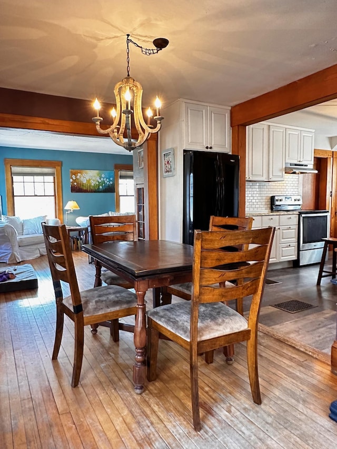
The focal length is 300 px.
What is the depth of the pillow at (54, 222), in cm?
707.8
